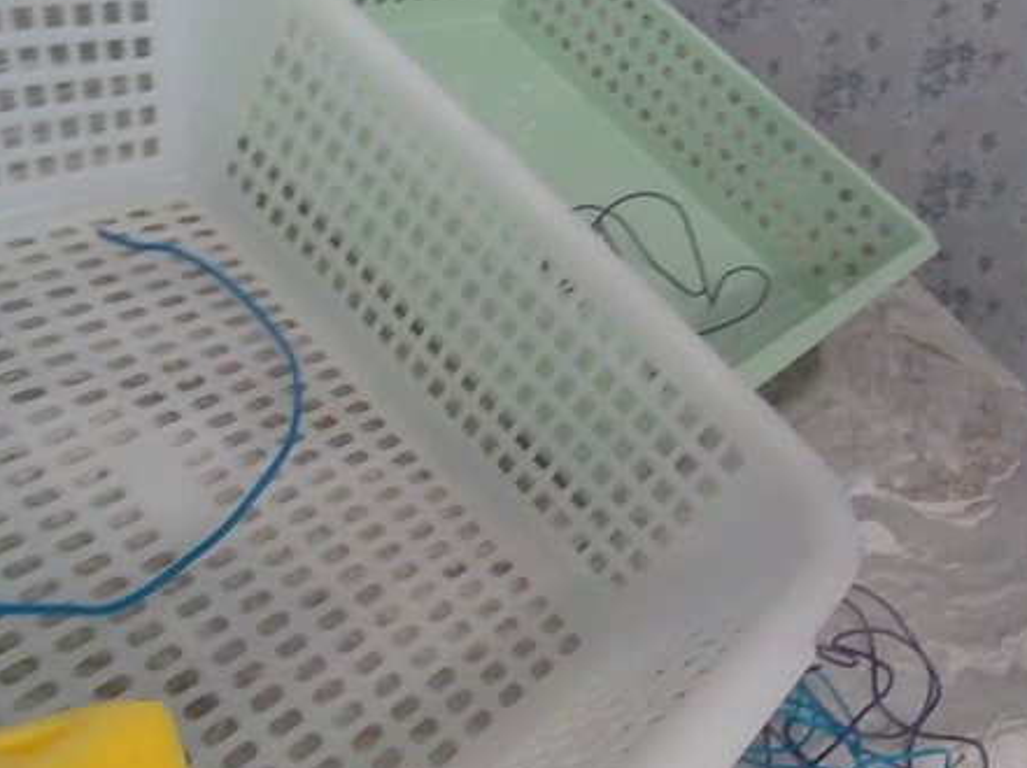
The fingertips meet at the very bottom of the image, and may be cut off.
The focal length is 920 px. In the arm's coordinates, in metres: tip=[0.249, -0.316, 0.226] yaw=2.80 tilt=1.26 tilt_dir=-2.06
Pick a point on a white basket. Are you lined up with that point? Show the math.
White basket: at (541, 566)
Spot straight below the gripper: below the picture
Error right in the picture ≈ 0.051 m
Error up in the picture ≈ 0.161 m
Picture right, in the arm's axes = (cos(yaw), sin(yaw)) = (cos(2.80), sin(2.80)) = (-0.942, 0.335)
Picture up, in the arm's axes = (-sin(yaw), cos(yaw)) = (-0.335, -0.942)
Move = error right * picture right + error up * picture up = 0.051 * (-0.942, 0.335) + 0.161 * (-0.335, -0.942) = (-0.102, -0.135) m
New position = tip + move = (0.249, -0.316) + (-0.102, -0.135) = (0.147, -0.451) m
Length of the move = sqrt((-0.102)^2 + (-0.135)^2) = 0.169 m
Lined up (within 0.02 m)? 0.169 >= 0.02, so no
